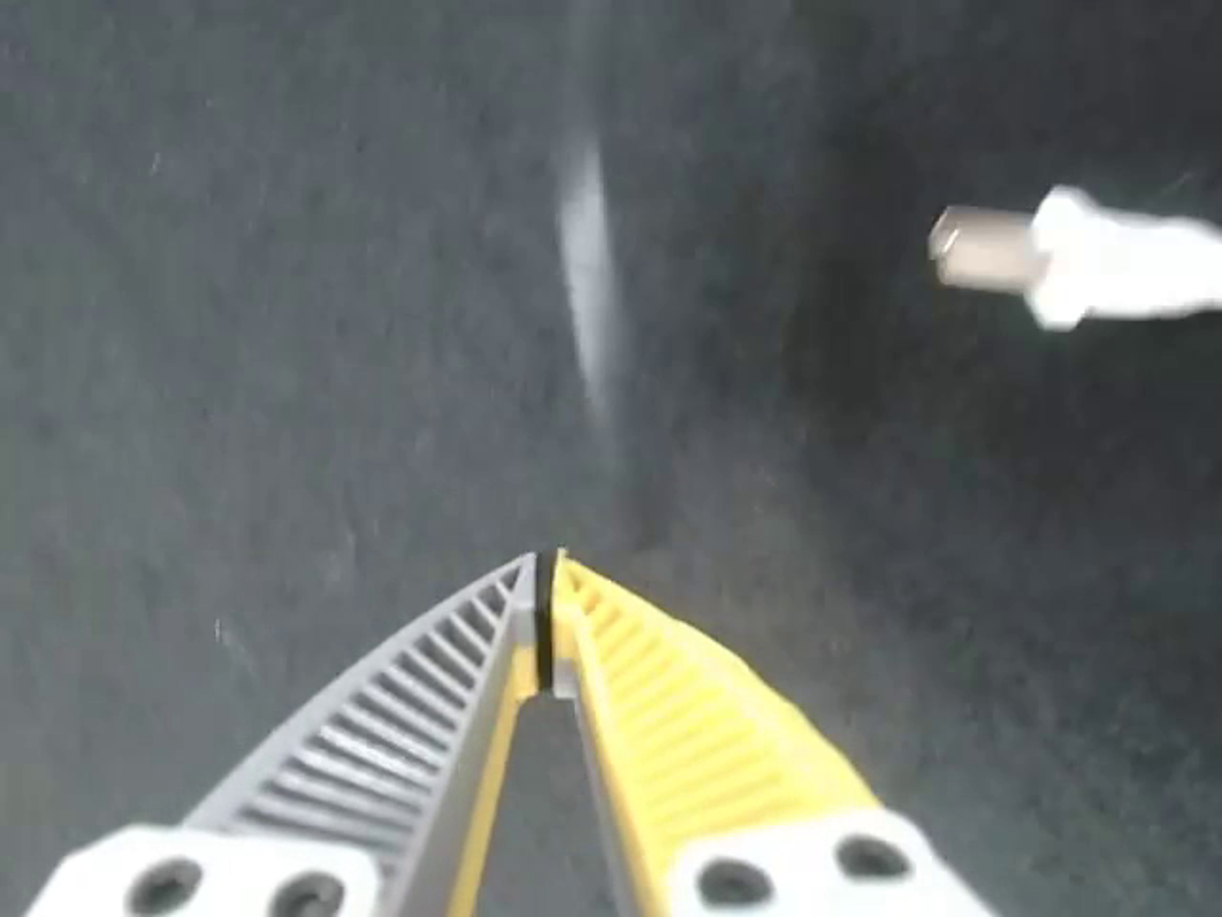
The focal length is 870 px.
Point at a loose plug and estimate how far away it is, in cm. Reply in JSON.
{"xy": [1089, 258], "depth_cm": 12.9}
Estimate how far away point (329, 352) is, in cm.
19.3
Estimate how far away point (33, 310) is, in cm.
23.0
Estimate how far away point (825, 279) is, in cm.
15.2
